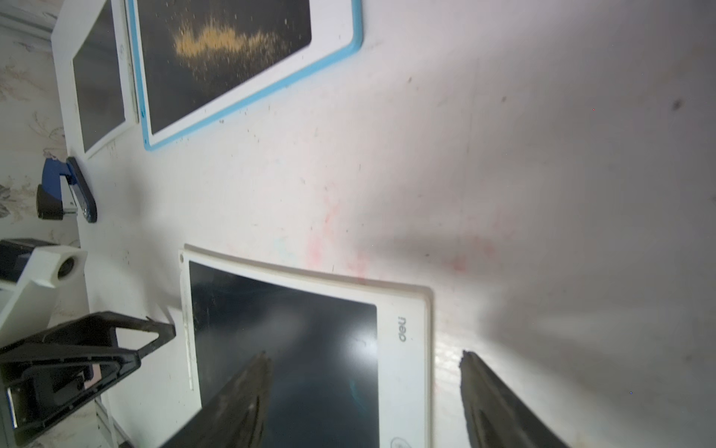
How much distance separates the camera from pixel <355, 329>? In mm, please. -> 142
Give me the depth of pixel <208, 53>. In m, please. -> 0.195
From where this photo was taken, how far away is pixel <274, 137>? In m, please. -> 0.164
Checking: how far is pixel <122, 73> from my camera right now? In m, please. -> 0.297
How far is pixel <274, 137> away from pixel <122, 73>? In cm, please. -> 28.5
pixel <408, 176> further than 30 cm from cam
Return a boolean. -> false
